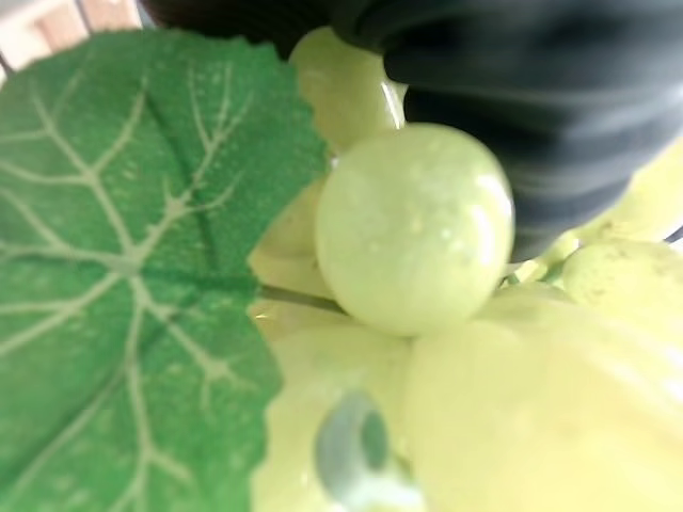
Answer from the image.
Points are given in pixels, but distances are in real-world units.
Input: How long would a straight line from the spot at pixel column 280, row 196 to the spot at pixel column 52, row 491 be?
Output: 4.9 cm
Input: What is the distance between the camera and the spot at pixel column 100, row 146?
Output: 4.5 cm
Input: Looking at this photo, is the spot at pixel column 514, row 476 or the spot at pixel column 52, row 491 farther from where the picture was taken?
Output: the spot at pixel column 514, row 476
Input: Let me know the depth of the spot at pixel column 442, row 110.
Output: 7.2 cm
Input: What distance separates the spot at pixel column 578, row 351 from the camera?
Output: 6.9 cm
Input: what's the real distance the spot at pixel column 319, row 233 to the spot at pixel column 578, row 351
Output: 5.8 cm
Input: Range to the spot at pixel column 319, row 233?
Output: 6.3 cm
